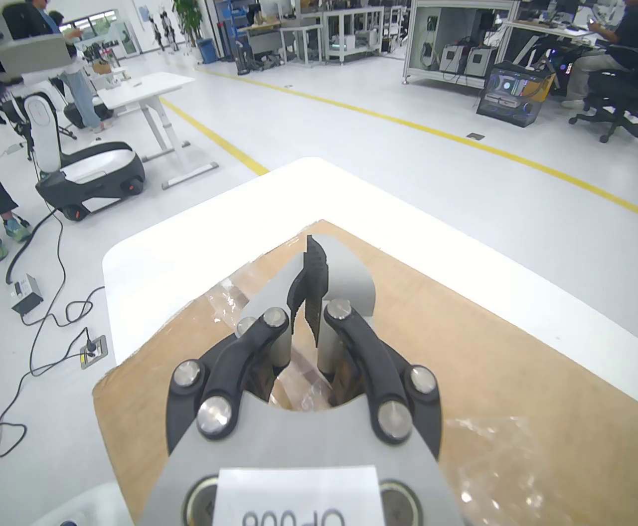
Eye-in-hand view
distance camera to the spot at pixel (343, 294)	0.096m
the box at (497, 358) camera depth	0.143m
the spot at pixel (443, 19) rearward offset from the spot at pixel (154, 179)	0.565m
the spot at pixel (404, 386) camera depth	0.066m
